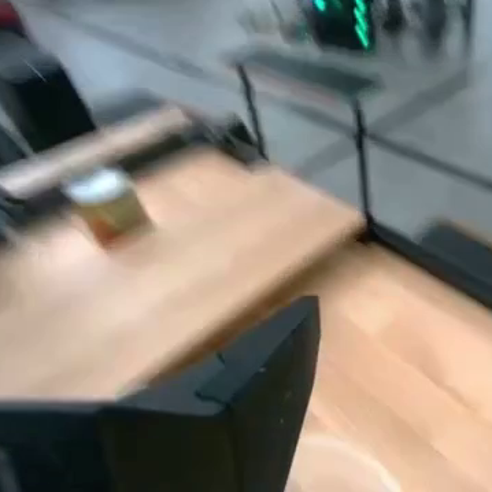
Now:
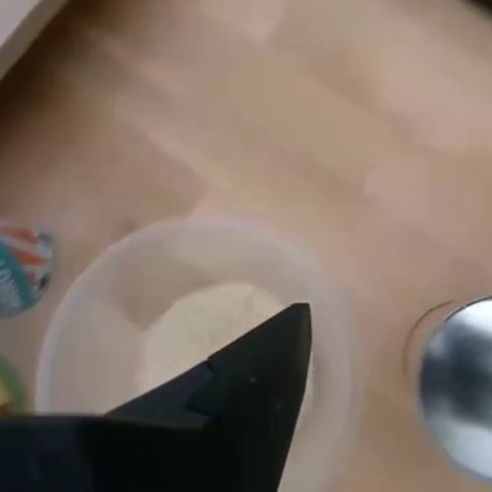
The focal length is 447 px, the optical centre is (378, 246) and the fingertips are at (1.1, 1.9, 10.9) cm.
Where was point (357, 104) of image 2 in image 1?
[433, 381]
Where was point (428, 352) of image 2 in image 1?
out of view
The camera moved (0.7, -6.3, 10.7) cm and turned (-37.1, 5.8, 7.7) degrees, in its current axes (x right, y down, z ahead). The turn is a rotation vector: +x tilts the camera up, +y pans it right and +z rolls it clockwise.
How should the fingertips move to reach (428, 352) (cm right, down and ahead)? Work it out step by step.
In image 1: out of view, so can't triangulate
Depth: about 16.9 cm
Right of the camera = (x - centre x) * depth / focal length = (428 - 378) * 16.9 / 447 = 1.9 cm
Down from the camera = (y - centre y) * depth / focal length = (352 - 246) * 16.9 / 447 = 4.0 cm
From the fingertips = (right, down, depth) - fingertips = (1.9, 4.0, 16.9) - (1.1, 1.9, 10.9) = (0.8, 2.1, 6.0) cm
Between the fingers? no
